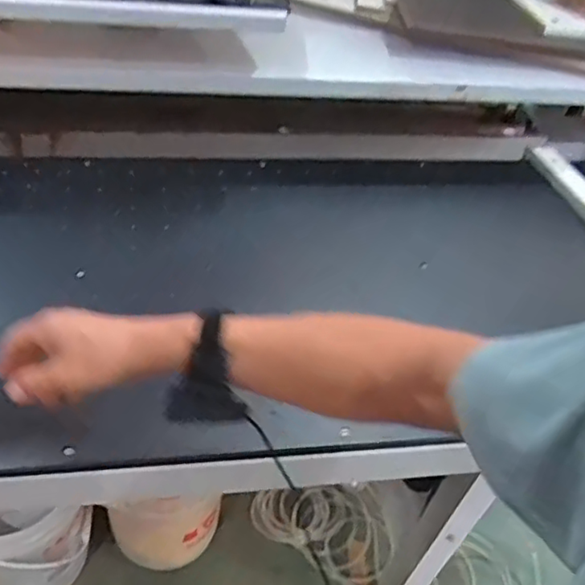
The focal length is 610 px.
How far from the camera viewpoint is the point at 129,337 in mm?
480

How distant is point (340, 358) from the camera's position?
0.471m

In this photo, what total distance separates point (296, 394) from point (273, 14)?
25.27 inches

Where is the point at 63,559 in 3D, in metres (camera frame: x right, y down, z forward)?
(-0.462, 0.539, 1.176)

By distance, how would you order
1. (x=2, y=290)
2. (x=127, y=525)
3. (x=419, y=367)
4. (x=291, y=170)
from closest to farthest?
1. (x=419, y=367)
2. (x=2, y=290)
3. (x=291, y=170)
4. (x=127, y=525)

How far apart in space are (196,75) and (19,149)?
0.433 m

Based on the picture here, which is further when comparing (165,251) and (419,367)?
(165,251)

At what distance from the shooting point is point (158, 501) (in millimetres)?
1318

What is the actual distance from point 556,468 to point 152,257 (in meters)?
0.668

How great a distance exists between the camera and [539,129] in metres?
1.462

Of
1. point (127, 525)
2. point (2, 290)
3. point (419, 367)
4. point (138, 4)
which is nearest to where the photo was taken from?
point (419, 367)

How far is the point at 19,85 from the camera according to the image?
1.003m

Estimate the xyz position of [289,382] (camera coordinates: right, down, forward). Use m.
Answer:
(-0.003, 0.072, 0.484)

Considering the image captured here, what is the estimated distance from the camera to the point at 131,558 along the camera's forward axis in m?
1.314

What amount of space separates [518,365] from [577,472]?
0.070 m

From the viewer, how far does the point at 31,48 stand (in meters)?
0.956

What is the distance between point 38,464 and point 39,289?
0.262m

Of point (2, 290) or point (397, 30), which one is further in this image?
point (397, 30)

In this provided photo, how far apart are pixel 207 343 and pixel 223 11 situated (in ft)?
1.993

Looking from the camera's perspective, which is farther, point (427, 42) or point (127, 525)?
point (127, 525)

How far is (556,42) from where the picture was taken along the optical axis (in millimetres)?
1160

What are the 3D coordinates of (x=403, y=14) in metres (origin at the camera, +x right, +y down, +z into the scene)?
(0.198, -0.503, 1.145)

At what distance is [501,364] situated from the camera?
1.214 feet
